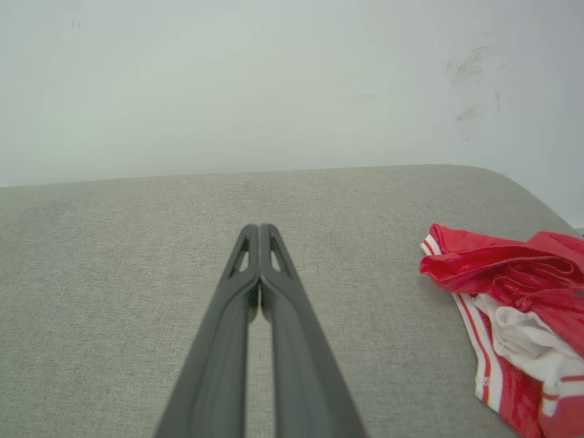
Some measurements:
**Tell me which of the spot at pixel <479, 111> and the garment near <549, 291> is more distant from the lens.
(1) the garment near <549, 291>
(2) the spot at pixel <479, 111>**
2

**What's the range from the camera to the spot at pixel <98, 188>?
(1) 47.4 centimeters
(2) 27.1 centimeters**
1

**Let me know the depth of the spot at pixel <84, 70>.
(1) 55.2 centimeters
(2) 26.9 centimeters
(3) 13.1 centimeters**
1

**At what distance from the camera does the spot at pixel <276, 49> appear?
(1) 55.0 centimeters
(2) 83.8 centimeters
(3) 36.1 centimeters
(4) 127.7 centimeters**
1

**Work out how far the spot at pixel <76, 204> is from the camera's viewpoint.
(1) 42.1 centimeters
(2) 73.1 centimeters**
1

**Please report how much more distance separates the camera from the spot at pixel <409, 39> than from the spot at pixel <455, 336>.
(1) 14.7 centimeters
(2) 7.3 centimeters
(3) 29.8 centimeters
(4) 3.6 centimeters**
3

